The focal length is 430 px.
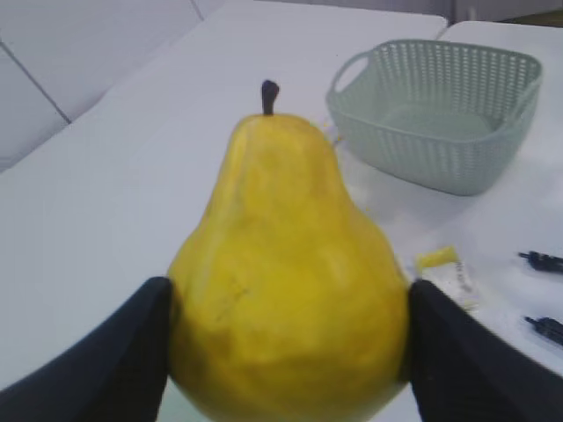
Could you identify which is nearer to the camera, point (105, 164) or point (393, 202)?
point (393, 202)

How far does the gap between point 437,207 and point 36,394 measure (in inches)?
17.71

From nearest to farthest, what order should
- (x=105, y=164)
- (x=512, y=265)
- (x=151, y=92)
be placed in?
(x=512, y=265) < (x=105, y=164) < (x=151, y=92)

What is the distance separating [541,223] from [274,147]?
40.5 cm

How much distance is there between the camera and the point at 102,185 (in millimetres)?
704

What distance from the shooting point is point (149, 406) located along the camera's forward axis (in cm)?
9.9

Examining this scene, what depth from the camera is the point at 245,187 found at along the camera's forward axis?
9.9 cm

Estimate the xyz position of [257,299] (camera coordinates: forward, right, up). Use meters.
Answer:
(0.092, -0.005, -0.022)

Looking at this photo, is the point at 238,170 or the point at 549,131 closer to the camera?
the point at 238,170

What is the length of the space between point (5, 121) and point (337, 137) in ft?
2.109

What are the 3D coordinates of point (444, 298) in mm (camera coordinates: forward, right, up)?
(104, 39, -24)

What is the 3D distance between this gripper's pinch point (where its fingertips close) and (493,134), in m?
0.334

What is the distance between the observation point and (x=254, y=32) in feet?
2.962

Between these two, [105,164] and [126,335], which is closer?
[126,335]

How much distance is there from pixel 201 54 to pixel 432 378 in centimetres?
89.9

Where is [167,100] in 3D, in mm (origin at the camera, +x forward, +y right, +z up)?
(826, -217, 182)

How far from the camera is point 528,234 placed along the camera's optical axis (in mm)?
414

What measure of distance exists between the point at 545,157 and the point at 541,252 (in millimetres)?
123

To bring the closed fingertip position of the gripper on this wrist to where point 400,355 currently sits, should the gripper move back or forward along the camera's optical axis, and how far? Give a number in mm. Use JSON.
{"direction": "back", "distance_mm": 18}

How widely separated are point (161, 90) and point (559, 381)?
87.2 cm

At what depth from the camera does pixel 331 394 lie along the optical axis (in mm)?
90

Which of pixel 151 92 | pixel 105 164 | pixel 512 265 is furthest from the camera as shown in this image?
pixel 151 92

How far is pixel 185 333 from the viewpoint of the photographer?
3.87 inches

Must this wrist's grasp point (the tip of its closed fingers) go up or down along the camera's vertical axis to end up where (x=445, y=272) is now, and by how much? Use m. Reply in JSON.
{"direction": "down", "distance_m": 0.040}

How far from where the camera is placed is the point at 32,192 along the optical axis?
0.754 meters

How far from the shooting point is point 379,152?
487mm

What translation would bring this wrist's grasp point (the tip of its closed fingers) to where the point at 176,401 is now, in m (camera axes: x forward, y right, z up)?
(0.261, -0.094, -0.148)
